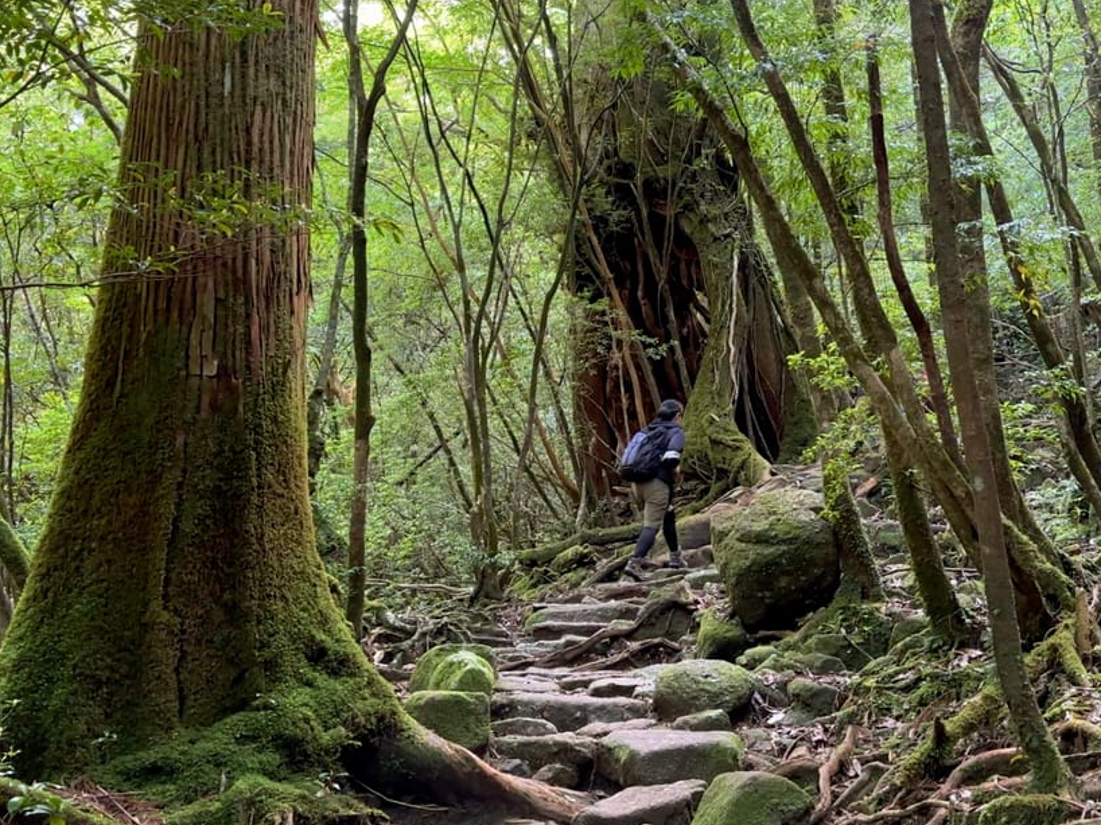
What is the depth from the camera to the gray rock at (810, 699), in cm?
578.5
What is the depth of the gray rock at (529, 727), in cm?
558.2
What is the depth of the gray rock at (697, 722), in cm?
553.5
